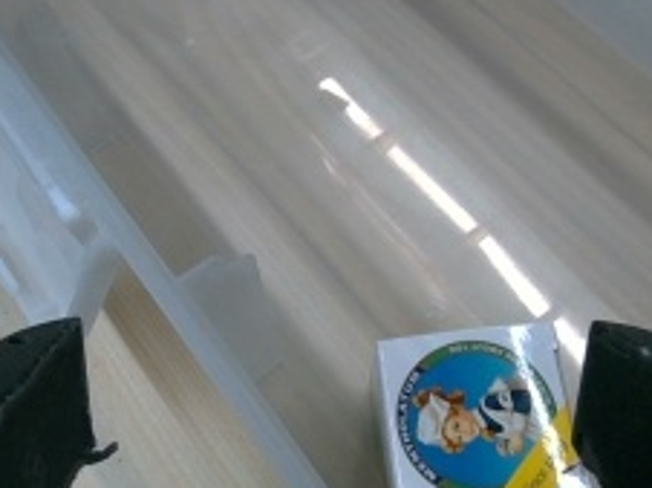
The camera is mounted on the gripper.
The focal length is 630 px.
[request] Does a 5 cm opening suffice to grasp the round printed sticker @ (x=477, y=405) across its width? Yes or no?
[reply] Yes.
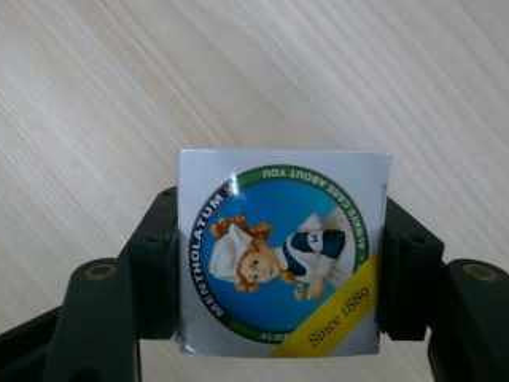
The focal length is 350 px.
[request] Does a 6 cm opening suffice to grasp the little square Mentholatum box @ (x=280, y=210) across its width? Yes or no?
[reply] Yes.
